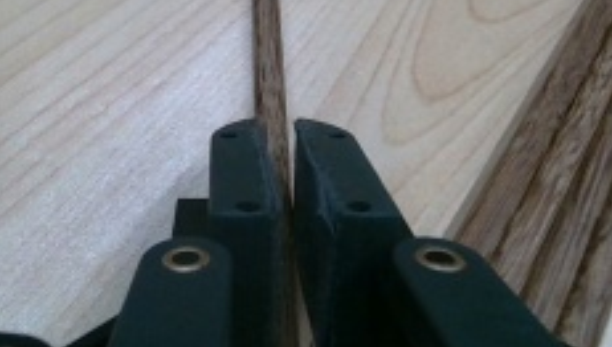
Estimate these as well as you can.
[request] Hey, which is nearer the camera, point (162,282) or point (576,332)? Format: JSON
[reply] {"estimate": "point (162,282)"}
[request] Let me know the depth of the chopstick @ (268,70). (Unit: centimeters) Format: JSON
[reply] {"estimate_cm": 12.9}
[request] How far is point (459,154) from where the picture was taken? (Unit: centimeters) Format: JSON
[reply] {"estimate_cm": 12.7}
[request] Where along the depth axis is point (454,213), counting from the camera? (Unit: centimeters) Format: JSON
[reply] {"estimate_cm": 12.0}
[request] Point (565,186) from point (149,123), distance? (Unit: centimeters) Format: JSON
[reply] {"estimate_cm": 8.5}
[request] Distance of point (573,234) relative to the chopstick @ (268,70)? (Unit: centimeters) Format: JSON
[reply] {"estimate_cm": 6.9}
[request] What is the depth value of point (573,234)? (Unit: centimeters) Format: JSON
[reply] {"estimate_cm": 11.9}
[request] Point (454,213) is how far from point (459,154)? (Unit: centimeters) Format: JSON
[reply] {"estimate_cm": 1.4}
